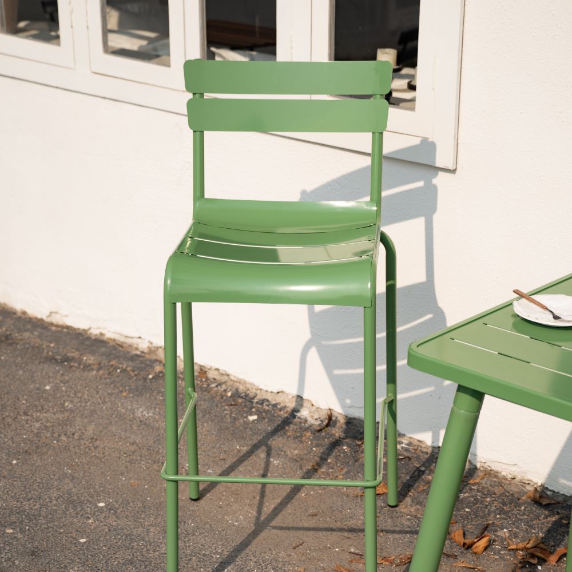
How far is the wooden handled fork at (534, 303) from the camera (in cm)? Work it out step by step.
Edges: (514, 289), (560, 319)
True size ≈ 10.0 cm
Size in pixels = √((560 - 514)² + (319 - 289)²) = 55 px
Focal length ≈ 910 px
Distance = focal length × true size / size in pixels = 910 × 10.0 / 55 = 165.5 cm
